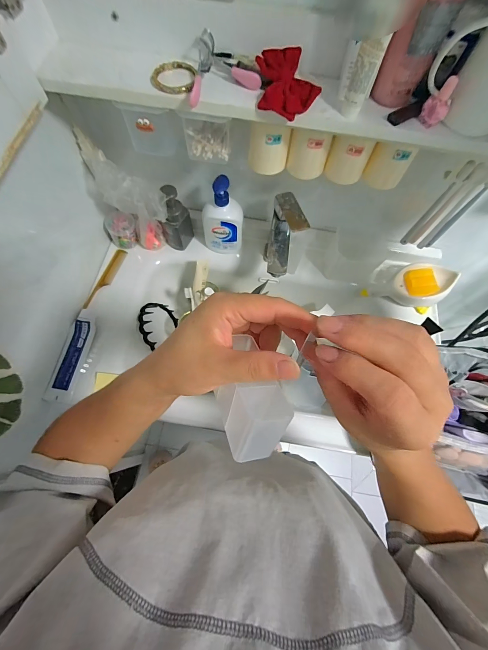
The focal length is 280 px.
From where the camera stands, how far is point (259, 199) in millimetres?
644

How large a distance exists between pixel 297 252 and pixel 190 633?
0.653 m

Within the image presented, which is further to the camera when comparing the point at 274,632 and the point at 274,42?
the point at 274,42

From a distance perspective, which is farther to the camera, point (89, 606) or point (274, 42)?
point (274, 42)

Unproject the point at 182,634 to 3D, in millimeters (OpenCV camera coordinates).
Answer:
(-35, 175, 157)

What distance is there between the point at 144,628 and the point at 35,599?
0.067 metres

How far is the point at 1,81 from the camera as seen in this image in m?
0.313

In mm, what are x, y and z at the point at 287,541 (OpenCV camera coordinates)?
(35, 176, 225)

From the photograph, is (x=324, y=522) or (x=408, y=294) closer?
(x=324, y=522)

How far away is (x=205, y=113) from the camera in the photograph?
37.6 centimetres

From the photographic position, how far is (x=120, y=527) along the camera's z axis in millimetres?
212

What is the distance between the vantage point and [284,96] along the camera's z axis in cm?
34.7

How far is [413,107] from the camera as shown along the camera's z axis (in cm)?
35.7

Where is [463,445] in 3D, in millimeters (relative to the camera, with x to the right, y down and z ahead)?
(360, 199, 457)

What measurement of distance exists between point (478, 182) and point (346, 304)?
1.158ft

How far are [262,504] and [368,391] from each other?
0.594 ft

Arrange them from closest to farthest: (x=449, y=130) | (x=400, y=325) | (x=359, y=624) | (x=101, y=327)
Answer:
1. (x=400, y=325)
2. (x=359, y=624)
3. (x=449, y=130)
4. (x=101, y=327)

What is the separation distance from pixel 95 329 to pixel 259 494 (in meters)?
0.505

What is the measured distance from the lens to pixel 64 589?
0.172 m

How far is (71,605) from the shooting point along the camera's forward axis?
166mm

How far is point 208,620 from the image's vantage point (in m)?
0.165

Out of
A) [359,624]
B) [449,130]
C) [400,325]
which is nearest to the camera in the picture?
[400,325]

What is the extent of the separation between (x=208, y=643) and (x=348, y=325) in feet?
0.633
